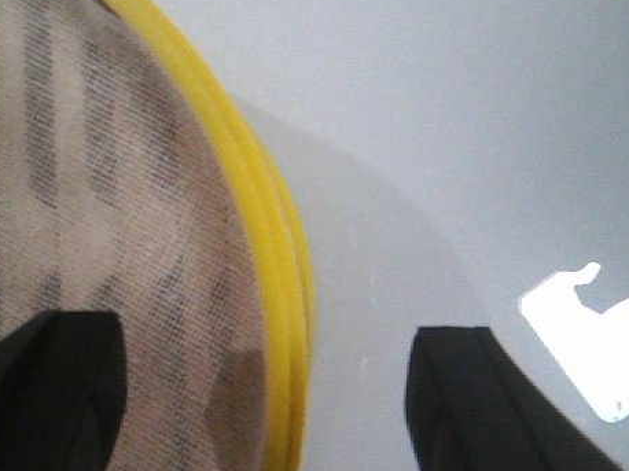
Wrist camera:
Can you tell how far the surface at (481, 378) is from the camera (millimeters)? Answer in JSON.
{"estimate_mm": 98}
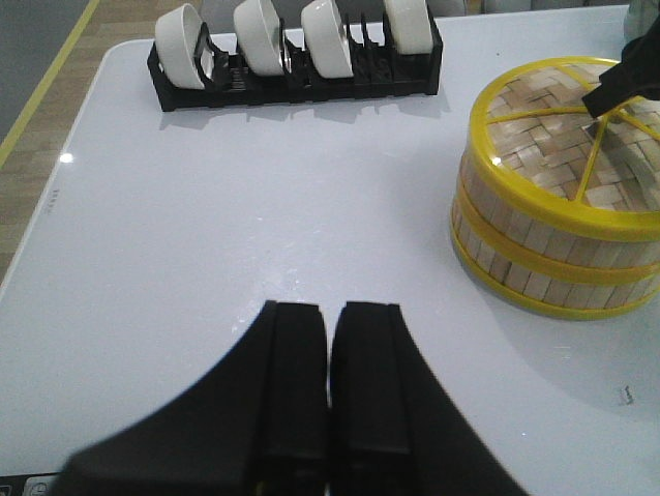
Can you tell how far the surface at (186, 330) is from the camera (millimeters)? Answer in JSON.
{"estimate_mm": 496}
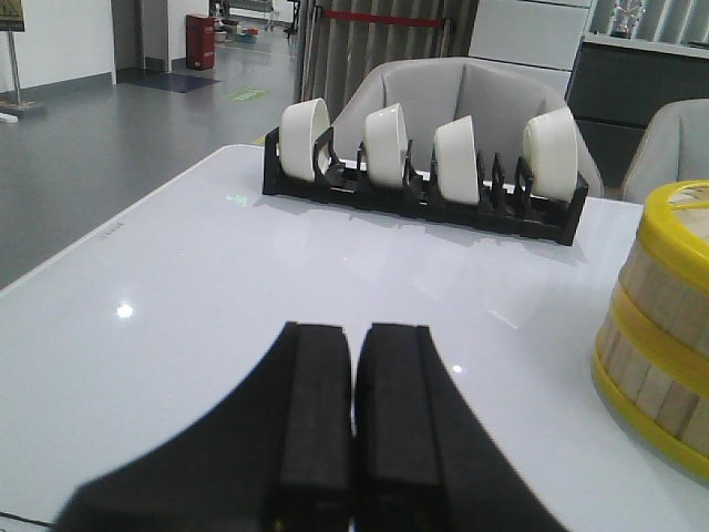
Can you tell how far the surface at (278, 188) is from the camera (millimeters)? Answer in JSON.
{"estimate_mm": 715}
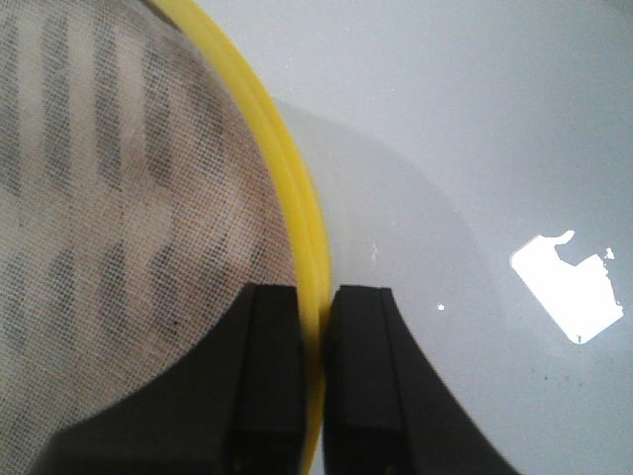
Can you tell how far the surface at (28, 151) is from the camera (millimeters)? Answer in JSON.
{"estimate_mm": 161}
